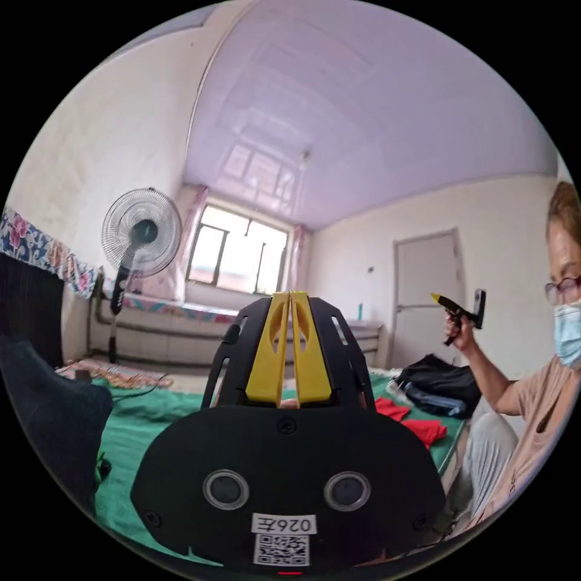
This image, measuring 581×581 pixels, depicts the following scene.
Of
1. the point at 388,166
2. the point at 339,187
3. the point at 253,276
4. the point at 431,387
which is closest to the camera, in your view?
the point at 431,387

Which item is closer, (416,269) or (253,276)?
(416,269)

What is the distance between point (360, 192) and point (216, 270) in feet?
14.870

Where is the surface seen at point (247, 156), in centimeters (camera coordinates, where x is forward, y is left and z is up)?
(326.8, 108.7, 341.6)

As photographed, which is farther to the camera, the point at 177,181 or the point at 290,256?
the point at 290,256

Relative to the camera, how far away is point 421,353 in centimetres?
281.4

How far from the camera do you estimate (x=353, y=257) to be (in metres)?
4.662

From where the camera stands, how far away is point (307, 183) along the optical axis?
397.0 centimetres

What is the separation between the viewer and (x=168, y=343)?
146.3 cm

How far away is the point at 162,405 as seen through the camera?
1.955 ft

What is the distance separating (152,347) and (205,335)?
0.610 m

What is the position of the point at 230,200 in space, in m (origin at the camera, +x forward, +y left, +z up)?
(4.873, 2.010, 3.151)

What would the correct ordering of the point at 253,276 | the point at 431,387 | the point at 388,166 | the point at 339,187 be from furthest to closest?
1. the point at 253,276
2. the point at 339,187
3. the point at 388,166
4. the point at 431,387

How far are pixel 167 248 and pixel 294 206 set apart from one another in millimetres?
4746

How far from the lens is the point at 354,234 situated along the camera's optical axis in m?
4.744

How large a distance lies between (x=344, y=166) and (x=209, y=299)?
4775 mm

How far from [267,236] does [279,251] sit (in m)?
0.673

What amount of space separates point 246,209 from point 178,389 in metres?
5.578

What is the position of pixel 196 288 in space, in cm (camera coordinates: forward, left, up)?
(416.9, 255.6, 20.0)

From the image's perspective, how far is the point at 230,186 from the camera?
4302 millimetres

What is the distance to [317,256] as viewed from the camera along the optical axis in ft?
19.275

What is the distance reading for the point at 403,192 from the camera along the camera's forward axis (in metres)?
3.324
